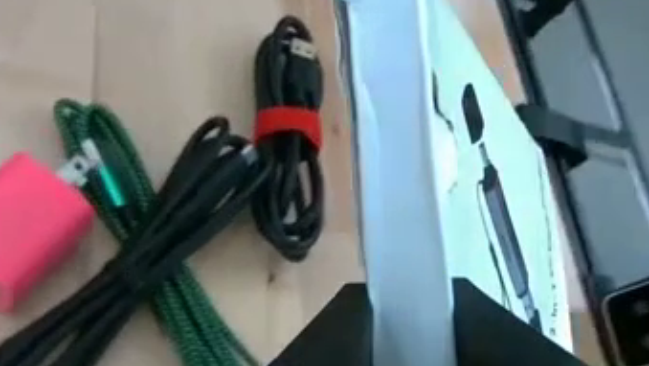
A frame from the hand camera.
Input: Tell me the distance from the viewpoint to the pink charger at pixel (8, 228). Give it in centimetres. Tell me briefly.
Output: That's 19.8 centimetres.
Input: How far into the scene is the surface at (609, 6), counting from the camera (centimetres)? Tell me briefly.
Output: I'd say 250.1 centimetres.
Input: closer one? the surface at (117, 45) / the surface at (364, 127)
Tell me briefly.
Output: the surface at (364, 127)
